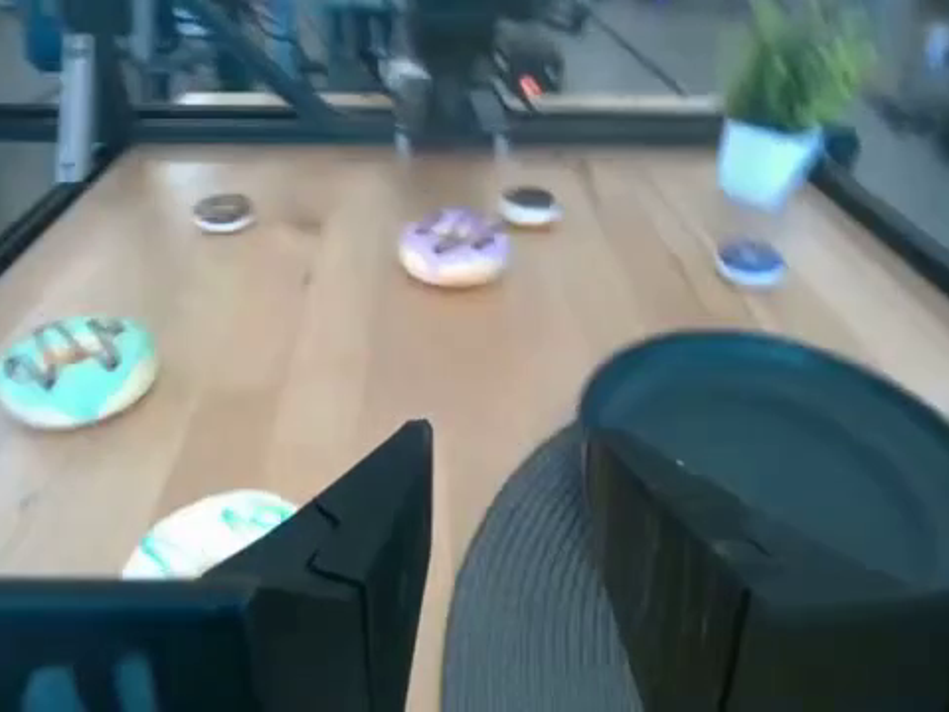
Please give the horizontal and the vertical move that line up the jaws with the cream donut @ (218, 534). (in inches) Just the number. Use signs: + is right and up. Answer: [-4.2, -4.0]
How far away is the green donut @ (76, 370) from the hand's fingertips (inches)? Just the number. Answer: 12.3
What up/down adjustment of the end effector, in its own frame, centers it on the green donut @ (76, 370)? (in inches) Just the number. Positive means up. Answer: -2.8
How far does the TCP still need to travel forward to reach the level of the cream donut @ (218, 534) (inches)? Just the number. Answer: 4.8
